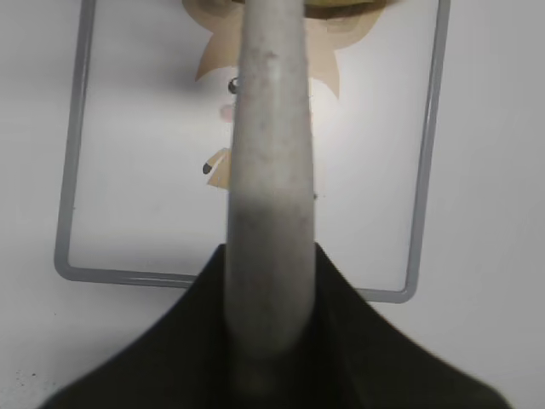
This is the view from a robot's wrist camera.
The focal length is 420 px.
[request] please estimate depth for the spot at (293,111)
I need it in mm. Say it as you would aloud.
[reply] seventy-five millimetres
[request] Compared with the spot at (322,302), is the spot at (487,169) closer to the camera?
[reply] no
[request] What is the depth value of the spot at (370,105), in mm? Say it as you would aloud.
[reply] two hundred sixty-four millimetres
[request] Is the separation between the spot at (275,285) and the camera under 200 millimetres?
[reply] yes
